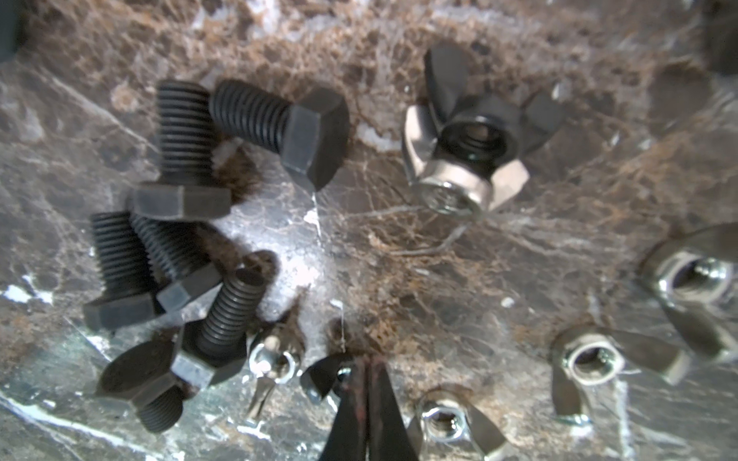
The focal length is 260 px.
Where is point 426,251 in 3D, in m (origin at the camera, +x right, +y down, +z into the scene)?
(0.020, 0.007, 0.088)

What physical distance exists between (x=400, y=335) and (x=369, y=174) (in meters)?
0.058

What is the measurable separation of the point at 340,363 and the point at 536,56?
0.113 m

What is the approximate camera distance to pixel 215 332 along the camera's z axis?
85 mm

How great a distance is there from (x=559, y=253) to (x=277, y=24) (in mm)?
107

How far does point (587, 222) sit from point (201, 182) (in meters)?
0.117

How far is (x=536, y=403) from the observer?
104mm

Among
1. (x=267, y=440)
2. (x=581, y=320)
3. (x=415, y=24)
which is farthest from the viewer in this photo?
(x=267, y=440)

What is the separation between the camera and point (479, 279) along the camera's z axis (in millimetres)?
90

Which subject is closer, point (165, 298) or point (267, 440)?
point (165, 298)

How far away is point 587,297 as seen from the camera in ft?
0.292

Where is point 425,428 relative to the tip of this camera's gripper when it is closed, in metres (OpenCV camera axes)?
(0.024, 0.028, 0.014)

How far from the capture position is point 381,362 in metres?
0.092

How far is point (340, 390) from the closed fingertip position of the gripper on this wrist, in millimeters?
15

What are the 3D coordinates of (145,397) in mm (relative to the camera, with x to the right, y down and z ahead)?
(-80, 57, 93)

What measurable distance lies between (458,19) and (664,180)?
0.245 feet

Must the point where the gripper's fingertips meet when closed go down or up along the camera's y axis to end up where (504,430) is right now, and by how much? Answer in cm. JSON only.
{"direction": "down", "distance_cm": 3.0}

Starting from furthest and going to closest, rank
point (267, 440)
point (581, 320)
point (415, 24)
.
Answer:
point (267, 440) → point (581, 320) → point (415, 24)

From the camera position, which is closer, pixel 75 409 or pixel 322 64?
pixel 322 64

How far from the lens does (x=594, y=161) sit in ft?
0.249

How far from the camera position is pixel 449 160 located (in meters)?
0.065

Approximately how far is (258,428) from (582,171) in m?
0.160

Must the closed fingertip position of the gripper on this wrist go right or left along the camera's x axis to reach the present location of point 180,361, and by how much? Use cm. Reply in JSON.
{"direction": "left", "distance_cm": 6.1}

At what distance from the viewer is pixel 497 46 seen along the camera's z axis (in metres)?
0.069

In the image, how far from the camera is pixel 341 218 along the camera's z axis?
0.086m

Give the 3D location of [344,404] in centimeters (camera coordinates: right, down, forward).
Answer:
(-0.6, 4.6, 7.2)
